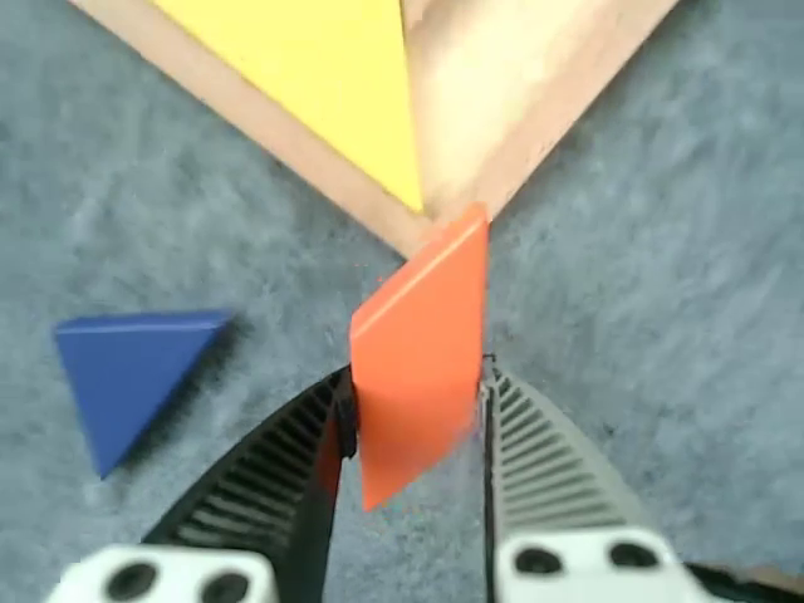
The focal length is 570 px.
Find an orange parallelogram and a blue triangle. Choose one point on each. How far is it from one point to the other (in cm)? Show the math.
Orange parallelogram: at (417, 332), depth: about 11.7 cm
Blue triangle: at (127, 363), depth: about 14.9 cm
Gap in the image plane: about 7.6 cm
Depth gap = 14.9 - 11.7 = 3.2 cm
Straight-line distance = sqrt(gap in the image plane^2 + depth gap^2) = sqrt(7.6^2 + 3.2^2) = 8.2 cm
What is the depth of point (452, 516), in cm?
16.9
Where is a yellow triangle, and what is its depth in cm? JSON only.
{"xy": [328, 59], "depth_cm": 11.8}
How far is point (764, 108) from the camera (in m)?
0.122
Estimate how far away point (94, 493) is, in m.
0.174
